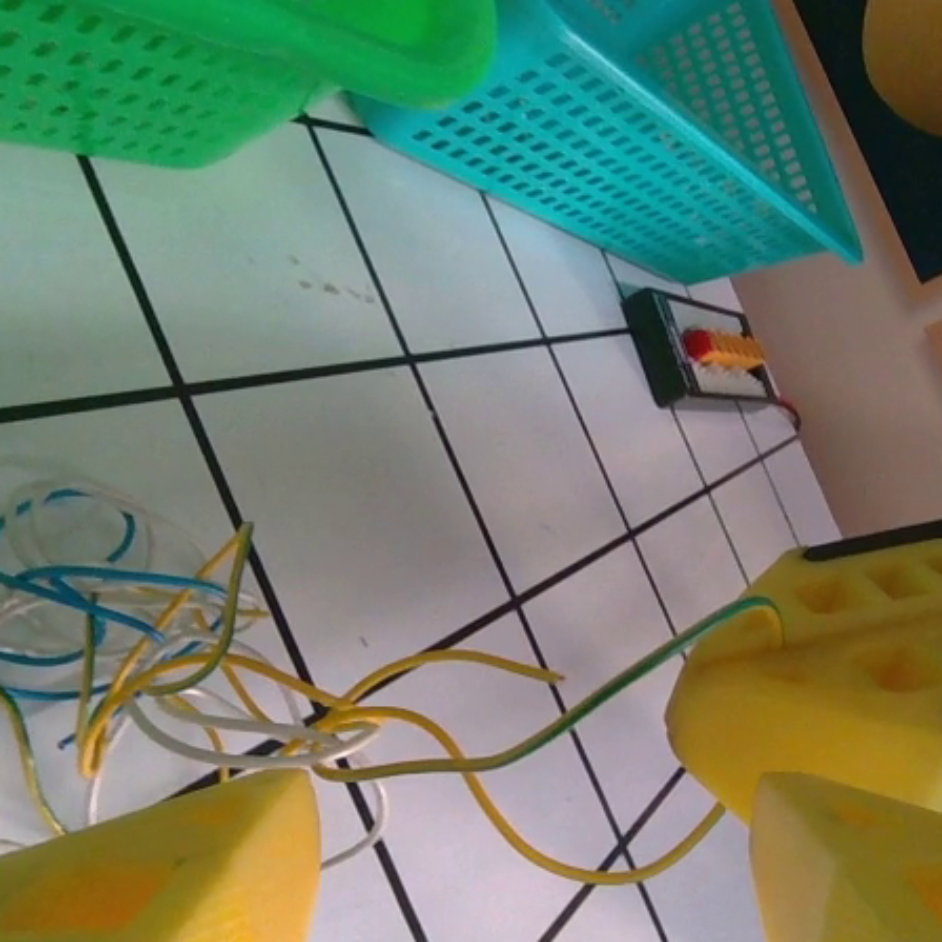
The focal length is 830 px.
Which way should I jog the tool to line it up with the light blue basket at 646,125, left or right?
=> From the hand's current position, the light blue basket at 646,125 is to the right.
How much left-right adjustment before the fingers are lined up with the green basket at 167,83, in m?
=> The side-to-side move that centers the gripper on the green basket at 167,83 is 0.086 m to the left.
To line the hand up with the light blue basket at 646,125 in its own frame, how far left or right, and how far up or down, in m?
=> The in-plane displacement from the gripper axis to the light blue basket at 646,125 amounts to 0.048 m to the right and 0.063 m up.
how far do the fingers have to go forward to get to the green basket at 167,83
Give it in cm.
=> The green basket at 167,83 lies ahead of the gripper tips, along the gripper axis, by 15.0 cm.
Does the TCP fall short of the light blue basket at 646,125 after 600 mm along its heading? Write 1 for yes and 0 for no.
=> 0
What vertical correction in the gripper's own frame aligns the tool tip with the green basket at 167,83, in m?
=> The up/down offset of the green basket at 167,83 from the tool axis, in the gripper's own frame, is 0.076 m up.
